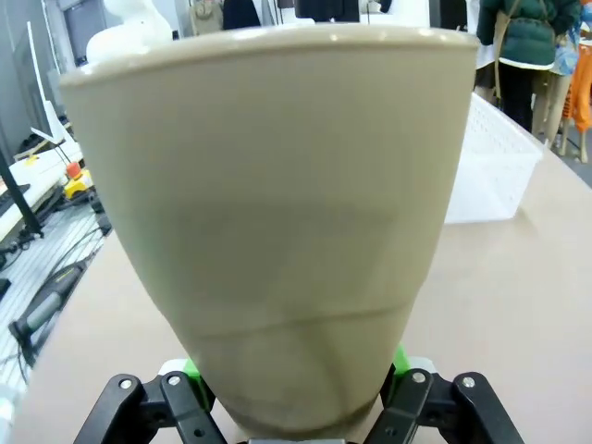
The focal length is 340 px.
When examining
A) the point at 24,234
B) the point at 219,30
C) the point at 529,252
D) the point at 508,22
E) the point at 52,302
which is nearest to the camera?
the point at 529,252

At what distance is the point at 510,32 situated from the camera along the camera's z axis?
4.054ft

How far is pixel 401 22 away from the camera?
3.283 metres

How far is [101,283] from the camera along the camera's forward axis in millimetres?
289

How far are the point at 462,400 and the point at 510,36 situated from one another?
1874 mm

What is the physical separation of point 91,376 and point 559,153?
3015 millimetres

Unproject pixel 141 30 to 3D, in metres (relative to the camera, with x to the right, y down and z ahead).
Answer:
(-0.361, -0.473, 0.629)

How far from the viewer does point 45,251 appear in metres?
0.613

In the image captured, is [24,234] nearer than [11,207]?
Yes

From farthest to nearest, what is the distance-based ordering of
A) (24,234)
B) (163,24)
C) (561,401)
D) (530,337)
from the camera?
(163,24), (24,234), (530,337), (561,401)

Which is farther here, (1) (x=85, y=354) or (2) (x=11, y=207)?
(2) (x=11, y=207)

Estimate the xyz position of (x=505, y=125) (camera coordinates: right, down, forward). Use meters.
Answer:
(0.207, -0.106, 0.275)

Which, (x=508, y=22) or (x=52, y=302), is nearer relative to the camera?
(x=52, y=302)

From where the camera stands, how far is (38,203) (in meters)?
0.731

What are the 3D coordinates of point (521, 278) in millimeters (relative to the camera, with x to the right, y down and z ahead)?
(182, 37, 227)

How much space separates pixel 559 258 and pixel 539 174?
159 millimetres

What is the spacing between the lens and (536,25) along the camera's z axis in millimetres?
1136

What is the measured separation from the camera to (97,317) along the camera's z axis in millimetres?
255

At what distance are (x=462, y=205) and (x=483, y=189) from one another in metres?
0.026

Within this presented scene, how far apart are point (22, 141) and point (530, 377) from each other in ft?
11.046

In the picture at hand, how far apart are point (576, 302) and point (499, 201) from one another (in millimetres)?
117

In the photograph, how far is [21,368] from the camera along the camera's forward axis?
35.7 centimetres

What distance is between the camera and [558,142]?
212.8cm
